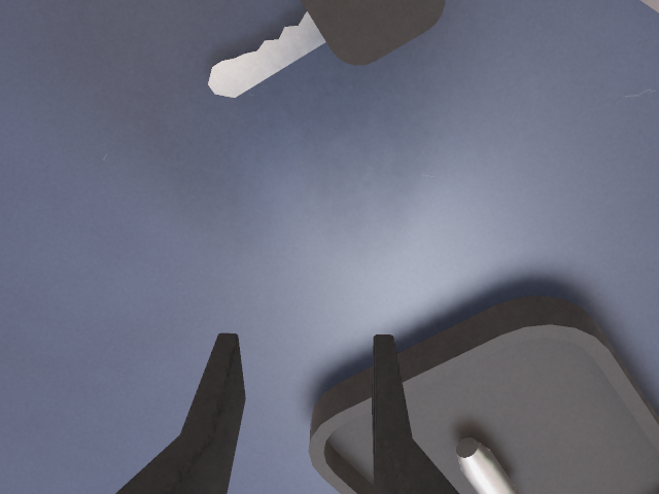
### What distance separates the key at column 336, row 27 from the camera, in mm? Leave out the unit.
126

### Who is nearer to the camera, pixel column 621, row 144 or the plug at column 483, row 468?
pixel column 621, row 144

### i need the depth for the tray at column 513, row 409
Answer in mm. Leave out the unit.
182

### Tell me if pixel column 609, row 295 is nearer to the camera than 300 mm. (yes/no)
Yes

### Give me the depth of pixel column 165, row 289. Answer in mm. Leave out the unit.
167

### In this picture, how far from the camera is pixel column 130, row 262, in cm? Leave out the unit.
16.2

